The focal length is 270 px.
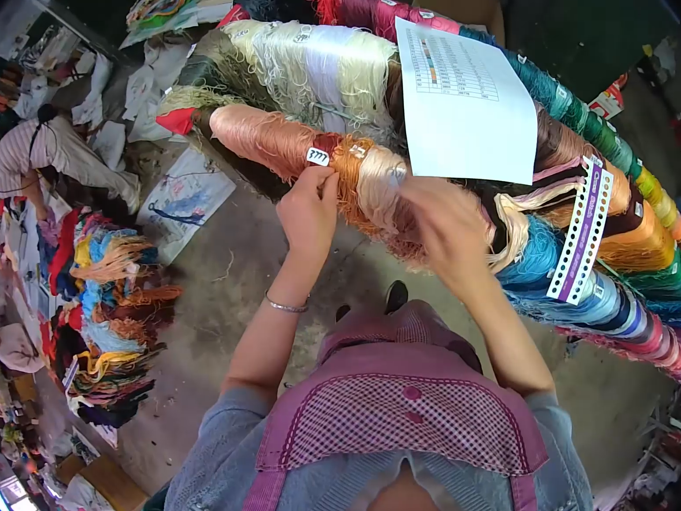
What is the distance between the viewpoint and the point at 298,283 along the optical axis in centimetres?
35.4

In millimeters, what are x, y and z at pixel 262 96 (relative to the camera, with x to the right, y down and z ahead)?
(-161, -337, 490)

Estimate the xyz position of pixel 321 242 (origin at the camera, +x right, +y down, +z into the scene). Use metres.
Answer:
(-0.024, -0.017, 0.352)

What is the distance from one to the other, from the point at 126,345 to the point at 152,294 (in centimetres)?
26.1

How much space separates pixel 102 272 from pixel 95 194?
49.91 inches

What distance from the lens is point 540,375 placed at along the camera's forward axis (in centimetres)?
27.8

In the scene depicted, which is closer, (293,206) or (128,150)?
(293,206)

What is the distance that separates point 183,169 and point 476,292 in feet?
5.605

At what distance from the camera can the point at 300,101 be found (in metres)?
0.504

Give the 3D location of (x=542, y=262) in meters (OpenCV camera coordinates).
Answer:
(0.320, 0.010, 0.346)

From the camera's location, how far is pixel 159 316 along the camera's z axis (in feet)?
3.350

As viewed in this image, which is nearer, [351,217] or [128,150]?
[351,217]

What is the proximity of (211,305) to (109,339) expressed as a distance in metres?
0.679

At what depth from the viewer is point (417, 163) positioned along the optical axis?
0.346 m

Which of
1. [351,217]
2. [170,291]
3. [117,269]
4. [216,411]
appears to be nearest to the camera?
[216,411]

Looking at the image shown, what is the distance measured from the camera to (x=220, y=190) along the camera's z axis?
144.2 centimetres

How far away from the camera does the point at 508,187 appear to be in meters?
0.381

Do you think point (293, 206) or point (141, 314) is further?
point (141, 314)

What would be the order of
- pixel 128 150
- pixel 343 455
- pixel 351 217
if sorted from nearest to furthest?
pixel 343 455 < pixel 351 217 < pixel 128 150

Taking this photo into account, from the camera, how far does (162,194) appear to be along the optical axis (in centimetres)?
143.0

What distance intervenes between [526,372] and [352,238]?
42.43 inches

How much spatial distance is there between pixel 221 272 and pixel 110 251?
2.055ft

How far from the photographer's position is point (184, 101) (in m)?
0.354
